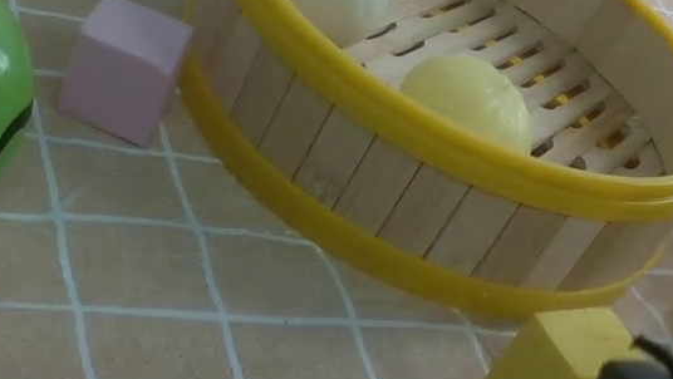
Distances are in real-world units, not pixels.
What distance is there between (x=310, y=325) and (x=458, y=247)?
62mm

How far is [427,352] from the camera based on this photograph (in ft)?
1.27

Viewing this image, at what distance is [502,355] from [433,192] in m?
0.06

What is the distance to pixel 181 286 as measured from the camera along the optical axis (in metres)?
0.36

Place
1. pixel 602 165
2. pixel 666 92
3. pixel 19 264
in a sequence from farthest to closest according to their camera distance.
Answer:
pixel 666 92
pixel 602 165
pixel 19 264

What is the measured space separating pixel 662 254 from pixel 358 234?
171 millimetres

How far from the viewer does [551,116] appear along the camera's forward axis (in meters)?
0.51

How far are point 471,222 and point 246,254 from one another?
0.252 feet

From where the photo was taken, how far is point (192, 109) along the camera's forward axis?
429 mm

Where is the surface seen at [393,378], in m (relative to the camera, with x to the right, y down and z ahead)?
(0.018, 0.061, 0.370)

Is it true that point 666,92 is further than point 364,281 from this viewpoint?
Yes

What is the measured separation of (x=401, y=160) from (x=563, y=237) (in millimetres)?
66

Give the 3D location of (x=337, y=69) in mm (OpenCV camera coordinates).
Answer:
(0, -40, 376)

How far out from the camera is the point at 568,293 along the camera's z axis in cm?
42.5

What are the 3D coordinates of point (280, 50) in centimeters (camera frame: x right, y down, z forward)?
(-1.9, -4.8, 38.7)

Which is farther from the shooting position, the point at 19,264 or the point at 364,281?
the point at 364,281

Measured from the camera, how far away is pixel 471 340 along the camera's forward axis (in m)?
0.40

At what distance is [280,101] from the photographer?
39.3cm

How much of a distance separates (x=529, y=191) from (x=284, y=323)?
92 millimetres

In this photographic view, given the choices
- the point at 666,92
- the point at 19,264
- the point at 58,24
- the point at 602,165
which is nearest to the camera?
the point at 19,264

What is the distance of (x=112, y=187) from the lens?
379 millimetres

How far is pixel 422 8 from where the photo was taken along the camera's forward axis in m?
0.53

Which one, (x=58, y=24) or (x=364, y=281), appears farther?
(x=58, y=24)
